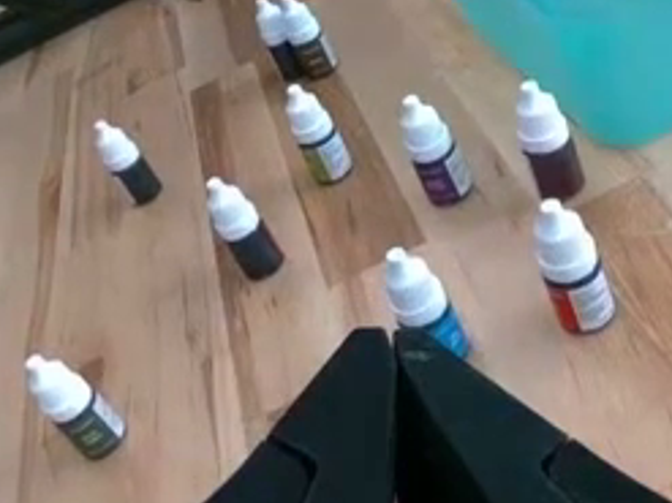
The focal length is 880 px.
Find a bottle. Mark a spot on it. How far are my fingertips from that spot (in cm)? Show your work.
Where the fingertips would meet: pixel (399, 362), depth ≈ 10.9 cm
Bottle: pixel (436, 156), depth ≈ 35.0 cm
Ahead = object depth − fingertip depth = 35.0 − 10.9 = 24.1 cm
Right of the fingertips ≈ 3.8 cm
Down from the fingertips ≈ -4.1 cm
Total distance = √(ahead² + right² + down²) = √(24.1² + 3.8² + (-4.1)²) = 24.7 cm
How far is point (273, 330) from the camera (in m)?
0.350
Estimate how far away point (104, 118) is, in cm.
57.6
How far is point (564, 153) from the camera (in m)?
0.326
